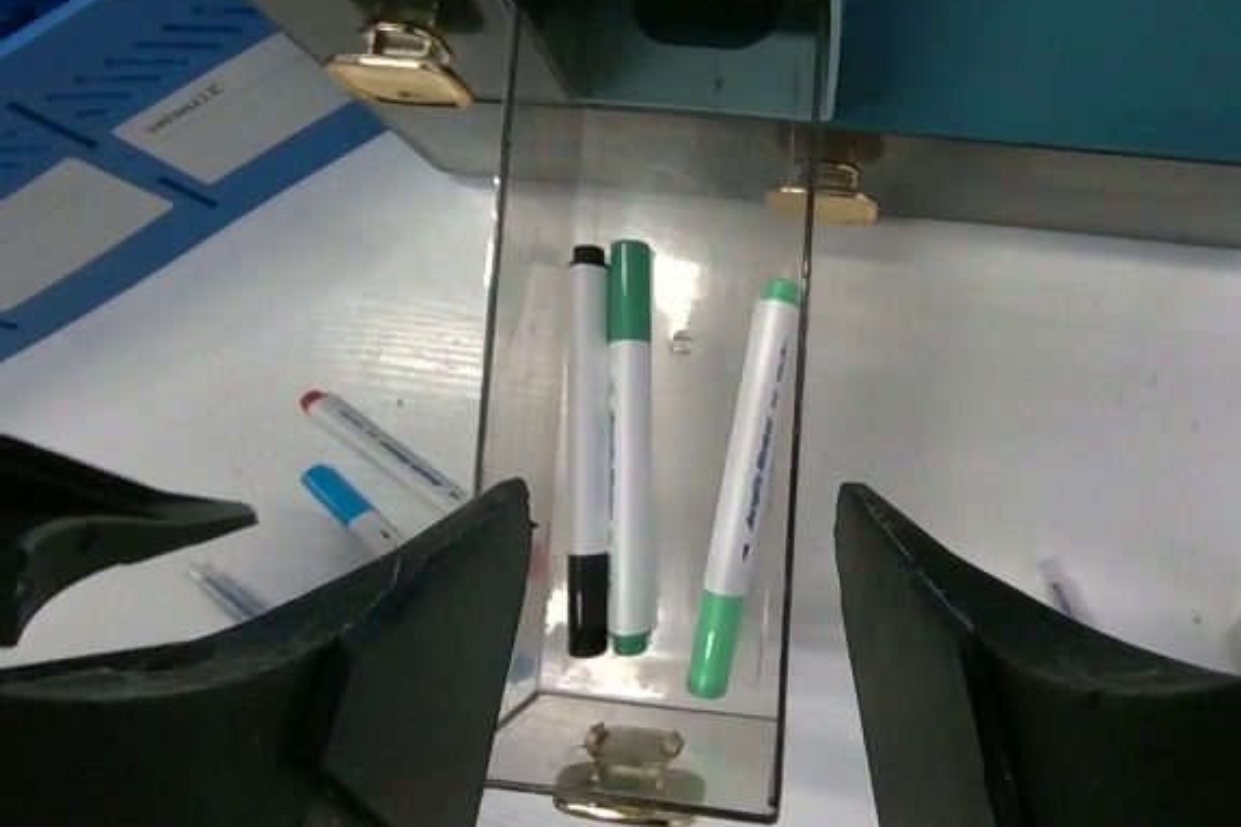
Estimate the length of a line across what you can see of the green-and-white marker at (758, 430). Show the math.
Actual size ≈ 12.1 cm
Opposite edges: (708, 696), (786, 282)
Size in the image = √((786 − 708)² + (696 − 282)²) = 421 px
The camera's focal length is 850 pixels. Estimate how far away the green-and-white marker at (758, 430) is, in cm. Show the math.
Depth = focal length × actual size / size in the image = 850 × 12.1 / 421 = 24.4 cm
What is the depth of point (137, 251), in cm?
35.9
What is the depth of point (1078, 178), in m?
0.275
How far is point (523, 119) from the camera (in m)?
0.223
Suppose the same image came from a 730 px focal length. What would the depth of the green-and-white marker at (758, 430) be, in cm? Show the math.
Depth = focal length × actual size / size in the image = 730 × 12.1 / 421 = 21.0 cm
